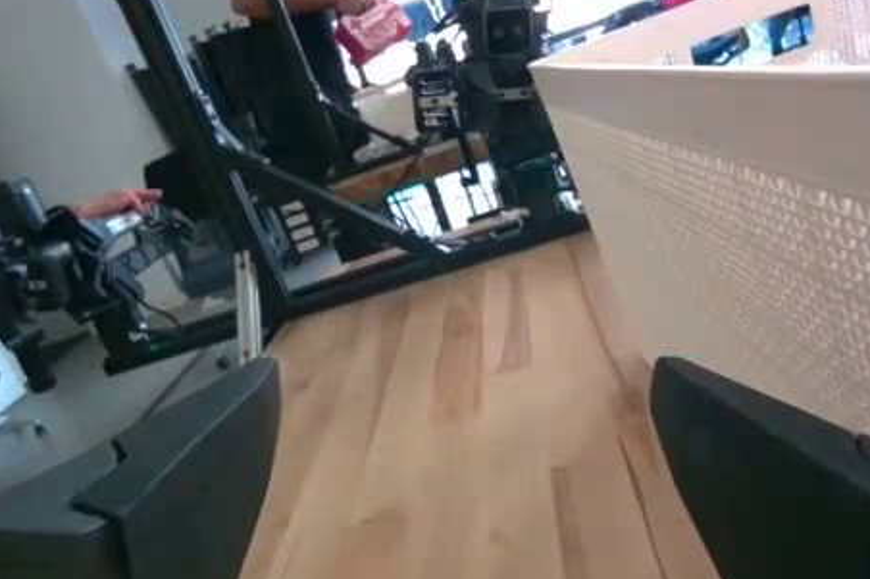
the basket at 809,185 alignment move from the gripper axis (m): right by 0.069, up by 0.031
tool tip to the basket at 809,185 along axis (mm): 33
